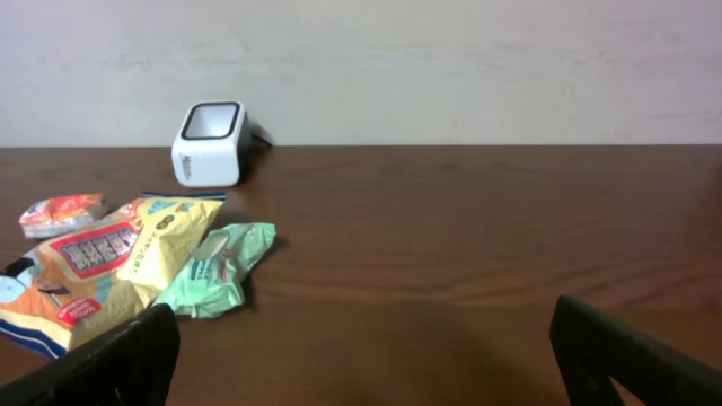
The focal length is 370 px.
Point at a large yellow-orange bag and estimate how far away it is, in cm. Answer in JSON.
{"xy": [91, 276], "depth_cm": 30.8}
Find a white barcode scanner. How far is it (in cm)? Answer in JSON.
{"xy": [211, 146], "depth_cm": 48.0}
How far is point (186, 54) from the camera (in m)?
0.563
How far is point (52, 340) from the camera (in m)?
0.246
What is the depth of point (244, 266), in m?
0.345
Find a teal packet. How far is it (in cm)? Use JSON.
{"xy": [204, 292], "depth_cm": 29.1}
